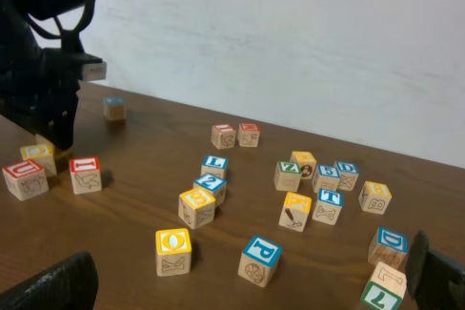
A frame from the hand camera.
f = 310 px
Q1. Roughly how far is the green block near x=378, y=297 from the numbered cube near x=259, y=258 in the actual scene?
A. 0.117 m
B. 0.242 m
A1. A.

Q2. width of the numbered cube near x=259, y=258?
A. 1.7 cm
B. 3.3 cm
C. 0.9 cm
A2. B.

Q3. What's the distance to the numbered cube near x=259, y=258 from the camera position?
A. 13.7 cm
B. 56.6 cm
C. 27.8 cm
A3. C.

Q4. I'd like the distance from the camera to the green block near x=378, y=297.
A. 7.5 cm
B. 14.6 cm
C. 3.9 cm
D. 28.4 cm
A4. D.

